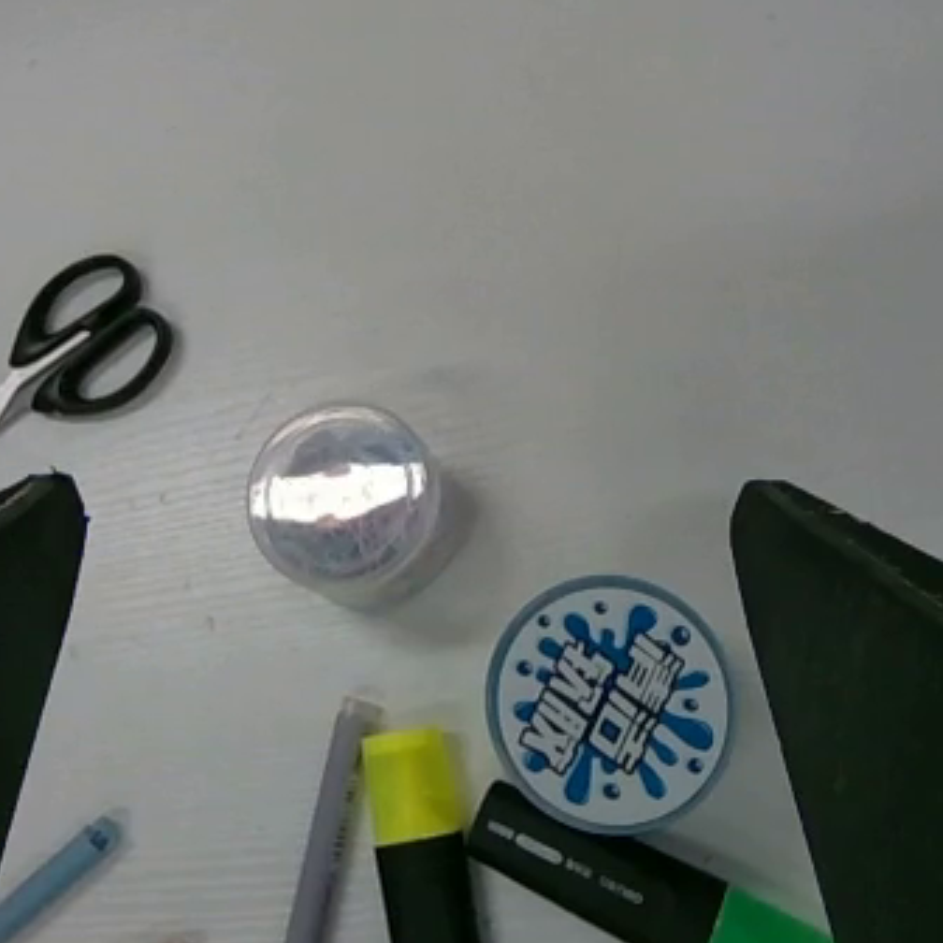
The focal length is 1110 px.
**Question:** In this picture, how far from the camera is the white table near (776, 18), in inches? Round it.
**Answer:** Approximately 16 inches.

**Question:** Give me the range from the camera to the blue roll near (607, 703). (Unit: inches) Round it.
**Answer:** Depth: 11 inches.

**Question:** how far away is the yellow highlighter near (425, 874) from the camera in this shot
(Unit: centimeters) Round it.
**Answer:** About 32 centimeters.

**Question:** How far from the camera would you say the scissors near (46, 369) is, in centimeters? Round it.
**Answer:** About 43 centimeters from the camera.

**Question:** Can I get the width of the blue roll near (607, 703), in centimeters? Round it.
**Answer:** I'd estimate 6 centimeters.

